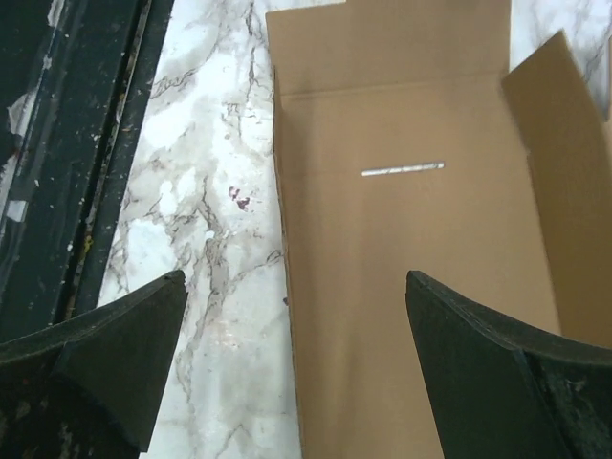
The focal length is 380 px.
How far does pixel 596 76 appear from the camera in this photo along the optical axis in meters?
0.274

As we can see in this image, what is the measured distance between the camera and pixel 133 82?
317 millimetres

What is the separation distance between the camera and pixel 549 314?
25.0 centimetres

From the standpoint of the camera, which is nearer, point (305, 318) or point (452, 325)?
point (452, 325)

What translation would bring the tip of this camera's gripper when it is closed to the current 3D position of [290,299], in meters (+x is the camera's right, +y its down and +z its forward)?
(-0.007, 0.027, 0.109)

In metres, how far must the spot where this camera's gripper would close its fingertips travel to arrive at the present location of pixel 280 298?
0.119

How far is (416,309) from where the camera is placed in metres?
0.134

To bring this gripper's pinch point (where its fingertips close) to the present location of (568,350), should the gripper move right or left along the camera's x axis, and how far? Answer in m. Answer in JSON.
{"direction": "right", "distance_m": 0.055}

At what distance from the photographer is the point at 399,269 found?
0.261 m

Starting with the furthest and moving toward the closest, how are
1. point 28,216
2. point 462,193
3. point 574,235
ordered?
1. point 28,216
2. point 462,193
3. point 574,235

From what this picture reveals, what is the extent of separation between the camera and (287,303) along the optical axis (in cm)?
26.3

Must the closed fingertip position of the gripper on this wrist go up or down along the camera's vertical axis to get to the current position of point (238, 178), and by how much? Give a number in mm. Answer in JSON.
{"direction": "up", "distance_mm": 60}

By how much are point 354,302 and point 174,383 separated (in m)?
0.137

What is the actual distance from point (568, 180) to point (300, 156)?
0.177m

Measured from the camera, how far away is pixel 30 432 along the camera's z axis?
6.7cm

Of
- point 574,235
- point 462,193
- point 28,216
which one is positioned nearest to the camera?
point 574,235

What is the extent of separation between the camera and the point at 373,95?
0.928 feet

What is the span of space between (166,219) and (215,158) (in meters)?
0.059

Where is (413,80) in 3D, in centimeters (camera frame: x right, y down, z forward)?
(7.9, -11.5, 28.3)

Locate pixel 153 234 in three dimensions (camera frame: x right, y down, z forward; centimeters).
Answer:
(-11.6, 0.2, 27.8)

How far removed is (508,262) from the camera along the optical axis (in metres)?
0.257

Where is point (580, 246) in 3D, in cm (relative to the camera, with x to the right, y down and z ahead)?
(16.7, 0.9, 22.8)

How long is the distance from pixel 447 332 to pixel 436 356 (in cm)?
1.4

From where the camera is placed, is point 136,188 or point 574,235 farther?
point 136,188

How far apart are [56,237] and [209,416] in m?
0.178

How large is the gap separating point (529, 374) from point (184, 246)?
247 millimetres

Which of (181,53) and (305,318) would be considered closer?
(305,318)
